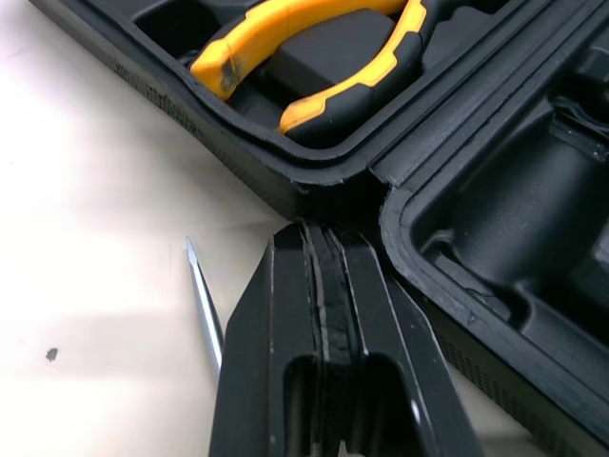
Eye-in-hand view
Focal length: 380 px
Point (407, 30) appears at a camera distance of 12.3 cm.
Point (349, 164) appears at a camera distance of 9.0 cm.
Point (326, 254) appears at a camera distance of 7.1 cm.
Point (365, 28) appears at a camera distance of 13.4 cm.
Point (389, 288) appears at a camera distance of 6.8 cm.
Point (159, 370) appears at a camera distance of 10.5 cm.
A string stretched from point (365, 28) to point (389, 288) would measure 10.6 cm.
